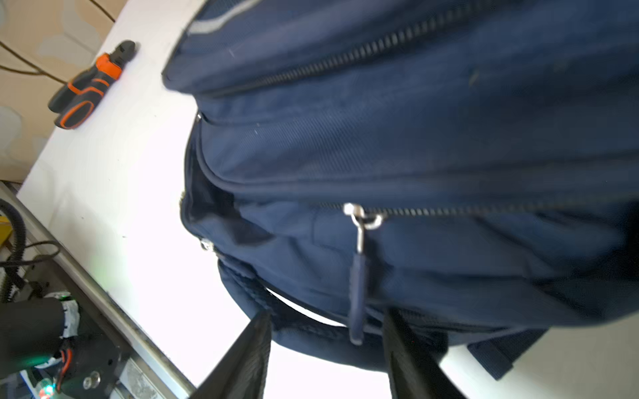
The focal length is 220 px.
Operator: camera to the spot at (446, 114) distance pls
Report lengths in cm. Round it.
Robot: approx. 6 cm
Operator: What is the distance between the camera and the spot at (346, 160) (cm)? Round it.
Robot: approx. 8 cm
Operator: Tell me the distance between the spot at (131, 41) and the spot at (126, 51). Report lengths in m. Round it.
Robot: approx. 0.02 m
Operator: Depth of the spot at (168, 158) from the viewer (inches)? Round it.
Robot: approx. 11 in
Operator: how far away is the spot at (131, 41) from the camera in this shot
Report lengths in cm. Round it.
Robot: approx. 34 cm
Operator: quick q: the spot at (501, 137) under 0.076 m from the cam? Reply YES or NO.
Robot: YES
